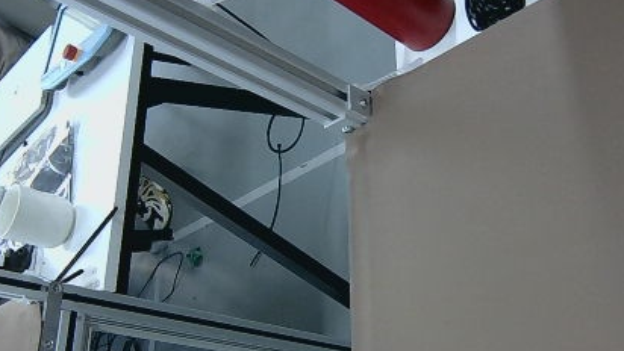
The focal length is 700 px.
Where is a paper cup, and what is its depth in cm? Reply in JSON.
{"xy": [37, 218], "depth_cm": 106.0}
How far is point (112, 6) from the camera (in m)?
0.473
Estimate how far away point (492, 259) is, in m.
0.480
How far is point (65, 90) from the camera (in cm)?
130.2
